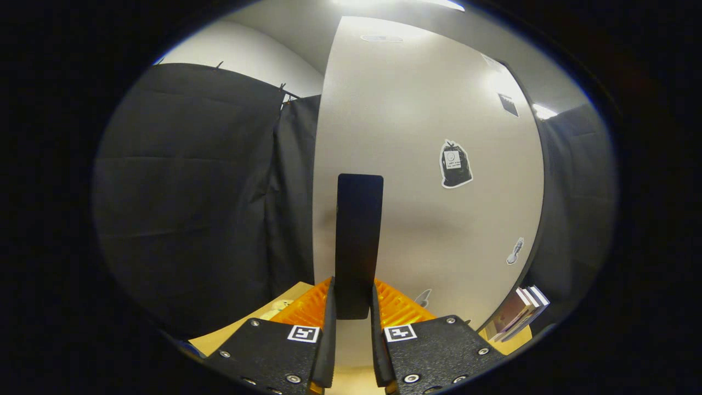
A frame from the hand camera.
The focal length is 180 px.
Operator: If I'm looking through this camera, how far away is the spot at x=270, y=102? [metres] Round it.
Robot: 1.04 meters.
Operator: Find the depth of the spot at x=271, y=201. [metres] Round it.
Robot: 1.09 meters.
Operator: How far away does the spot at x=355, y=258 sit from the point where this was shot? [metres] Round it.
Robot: 0.12 meters.
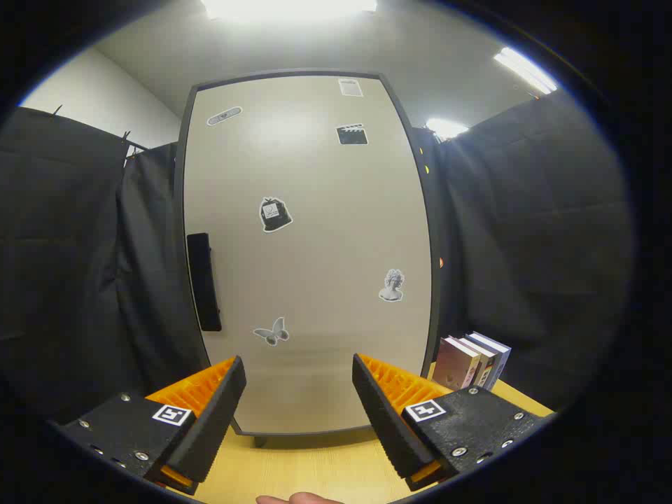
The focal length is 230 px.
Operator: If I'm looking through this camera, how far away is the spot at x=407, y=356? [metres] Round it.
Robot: 0.32 meters.
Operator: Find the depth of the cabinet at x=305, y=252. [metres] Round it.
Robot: 0.29 meters.
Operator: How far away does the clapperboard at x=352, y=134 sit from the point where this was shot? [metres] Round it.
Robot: 0.30 meters.
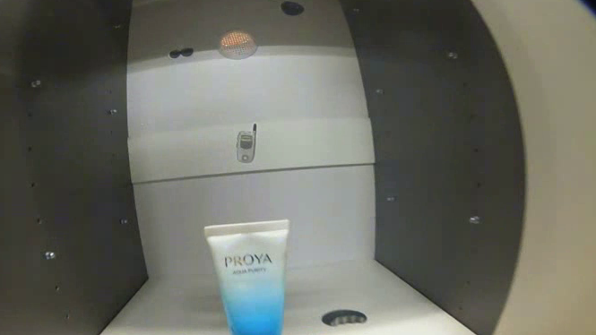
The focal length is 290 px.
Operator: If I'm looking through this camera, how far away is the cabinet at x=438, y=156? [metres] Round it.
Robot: 0.27 meters.
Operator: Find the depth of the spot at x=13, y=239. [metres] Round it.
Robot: 0.12 meters.
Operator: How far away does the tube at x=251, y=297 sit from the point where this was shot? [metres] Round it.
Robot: 0.16 meters.
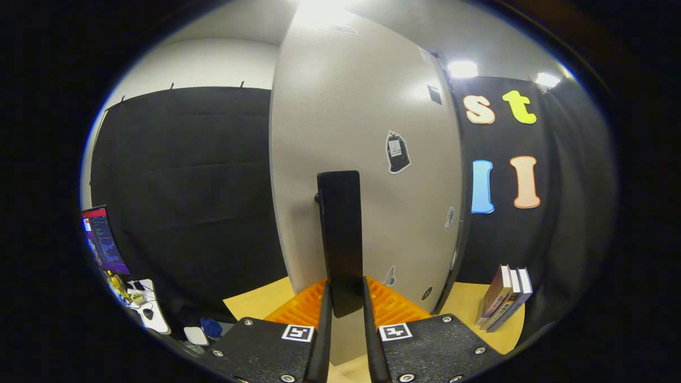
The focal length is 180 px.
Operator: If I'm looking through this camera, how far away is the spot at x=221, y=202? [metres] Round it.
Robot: 0.94 meters.
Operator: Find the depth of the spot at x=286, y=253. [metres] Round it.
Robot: 0.12 meters.
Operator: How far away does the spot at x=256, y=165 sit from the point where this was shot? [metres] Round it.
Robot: 1.08 meters.
